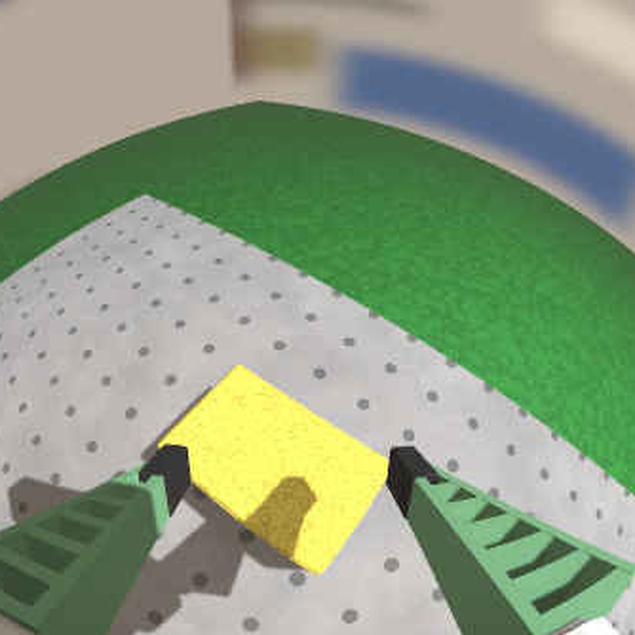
- displacement to the spot at pixel 42,362, fingertip origin, gripper axes
Answer in meters. Leave out the unit. Use signs: + is left and down and forward.
= (0.218, -0.012, 0.121)
- My fingers need to get to the spot at pixel 255,582. Left or right, up or down, forward or back, by how much each? Answer in meters. Leave out the unit. Use signs: + is left and down and forward.
= (0.017, 0.092, 0.029)
- Is my end effector aligned on the spot at pixel 189,421 inside 0.023 meters?
= No.
- Side offset from my fingertips to the sponge at 278,468? Answer in meters. Leave out the unit. Use signs: + is left.
= 0.005
